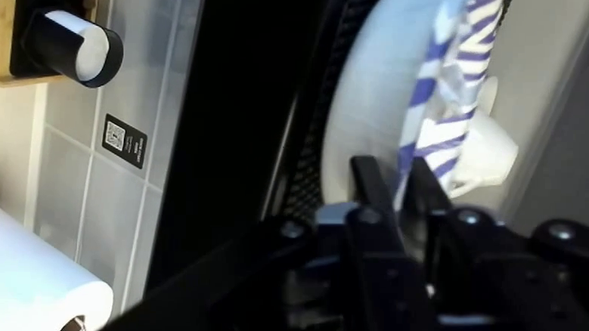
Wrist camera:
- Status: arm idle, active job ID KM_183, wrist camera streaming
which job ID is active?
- KM_183
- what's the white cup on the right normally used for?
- Drinking hot drinks
- Distance of the point near 268,0 relative to pixel 67,4, in centimeters? A rough figure will do.
- about 53 cm
- Which one is more in the foreground, pixel 143,81 or pixel 336,31?
- pixel 336,31
- For pixel 184,48 and pixel 338,17, how much farther from the camera is the first, in centimeters? A rough figure will do.
- about 46 cm
- How far into the scene is the point near 377,76, counting from the camera, in centimeters? A rough figure will do.
- about 16 cm
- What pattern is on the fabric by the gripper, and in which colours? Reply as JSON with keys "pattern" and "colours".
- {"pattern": "stripes", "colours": ["blue", "white"]}
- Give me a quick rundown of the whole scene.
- A dark gripper is at the bottom of a tilted view, next to some patterned fabric, a round white dish and a white cup. To the left are a grey tiled surface with a small black QR code label, a white roll in the lower corner and a black cylindrical object with a white end near the top.
